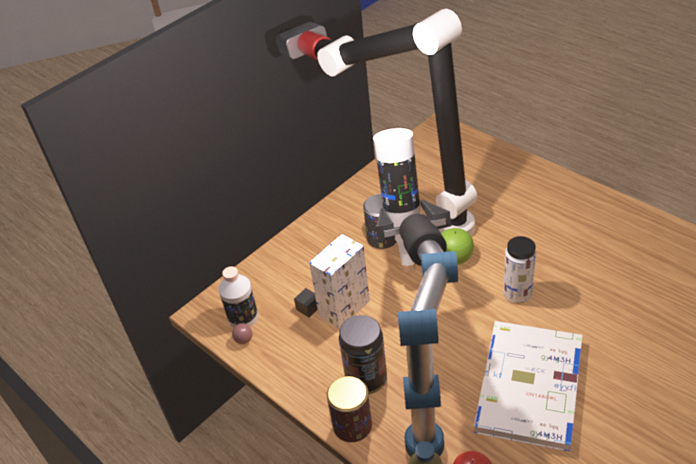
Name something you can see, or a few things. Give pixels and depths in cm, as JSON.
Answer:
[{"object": "cube", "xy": [306, 302], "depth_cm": 165.8}, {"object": "bottle", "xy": [238, 298], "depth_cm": 160.6}]

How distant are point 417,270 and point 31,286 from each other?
1788 millimetres

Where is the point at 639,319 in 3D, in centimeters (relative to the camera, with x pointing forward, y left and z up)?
(159.2, -58.6, -17.6)

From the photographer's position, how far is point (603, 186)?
188.1cm

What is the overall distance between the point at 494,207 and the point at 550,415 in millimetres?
586

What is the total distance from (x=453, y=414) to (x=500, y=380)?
0.363 ft

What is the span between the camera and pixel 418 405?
4.252 feet

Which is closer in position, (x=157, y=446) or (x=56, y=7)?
(x=157, y=446)

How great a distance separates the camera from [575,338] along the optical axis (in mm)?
1545

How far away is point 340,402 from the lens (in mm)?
1389

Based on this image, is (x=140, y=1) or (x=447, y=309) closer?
(x=447, y=309)

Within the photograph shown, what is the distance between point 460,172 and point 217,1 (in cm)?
66.8

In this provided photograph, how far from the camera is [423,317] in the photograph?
1203mm

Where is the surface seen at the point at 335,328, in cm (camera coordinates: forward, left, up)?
(165.1, 2.6, -20.0)

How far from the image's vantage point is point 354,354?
1434 mm

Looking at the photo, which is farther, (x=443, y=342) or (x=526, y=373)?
(x=443, y=342)

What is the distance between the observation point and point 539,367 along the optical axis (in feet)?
4.935

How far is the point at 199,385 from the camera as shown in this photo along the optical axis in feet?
7.688
